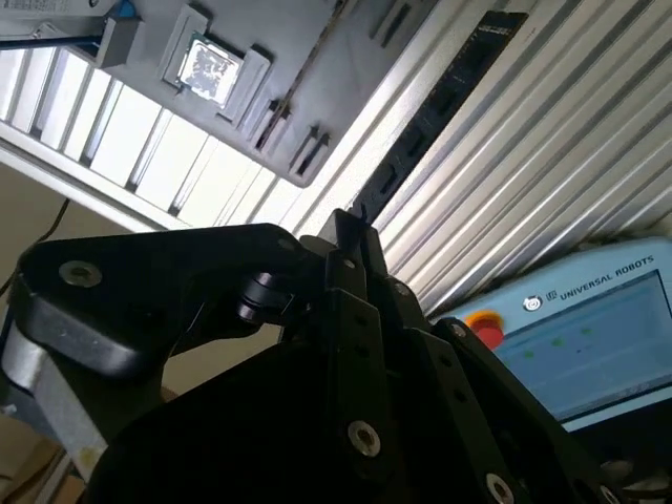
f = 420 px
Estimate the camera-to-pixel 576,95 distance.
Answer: 0.314 m
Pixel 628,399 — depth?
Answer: 0.440 m
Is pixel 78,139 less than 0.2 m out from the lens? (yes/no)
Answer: no
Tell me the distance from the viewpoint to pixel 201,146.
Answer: 0.333 m
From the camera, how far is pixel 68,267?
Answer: 0.072 m
